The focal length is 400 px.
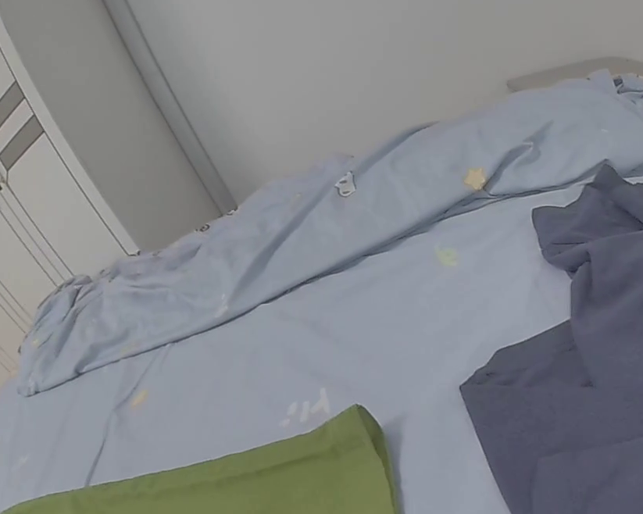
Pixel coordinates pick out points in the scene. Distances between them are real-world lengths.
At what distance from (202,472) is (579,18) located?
157.2 centimetres

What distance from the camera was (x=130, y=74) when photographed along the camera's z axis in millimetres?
1501

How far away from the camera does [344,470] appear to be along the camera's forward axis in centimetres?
25.2

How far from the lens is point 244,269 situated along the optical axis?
0.59 meters

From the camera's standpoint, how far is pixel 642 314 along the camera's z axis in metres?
0.22

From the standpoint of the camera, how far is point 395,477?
23.5cm

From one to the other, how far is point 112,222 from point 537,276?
1270 mm

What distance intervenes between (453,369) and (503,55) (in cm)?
132.3

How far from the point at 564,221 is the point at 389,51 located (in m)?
1.18

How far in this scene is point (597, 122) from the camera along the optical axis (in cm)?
47.0

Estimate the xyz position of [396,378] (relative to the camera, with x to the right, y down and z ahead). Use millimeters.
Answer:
(59, 98, 317)

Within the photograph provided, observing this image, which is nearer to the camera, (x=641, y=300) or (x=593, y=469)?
(x=593, y=469)

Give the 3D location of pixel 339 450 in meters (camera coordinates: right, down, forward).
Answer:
(0.008, 0.133, 0.265)

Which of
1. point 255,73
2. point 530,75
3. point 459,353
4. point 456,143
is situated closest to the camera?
point 459,353

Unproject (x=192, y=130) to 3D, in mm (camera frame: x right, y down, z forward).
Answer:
(-511, -498, 1633)

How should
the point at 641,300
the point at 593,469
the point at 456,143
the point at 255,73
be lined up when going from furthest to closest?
1. the point at 255,73
2. the point at 456,143
3. the point at 641,300
4. the point at 593,469

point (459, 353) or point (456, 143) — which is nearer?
point (459, 353)

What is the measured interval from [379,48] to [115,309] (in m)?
1.12

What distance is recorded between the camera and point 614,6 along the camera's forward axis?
3.466ft

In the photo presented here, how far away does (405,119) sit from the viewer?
144.1cm

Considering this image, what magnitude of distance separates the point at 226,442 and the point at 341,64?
134.1cm

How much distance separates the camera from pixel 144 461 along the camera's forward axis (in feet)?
1.31

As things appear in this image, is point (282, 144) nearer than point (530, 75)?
No
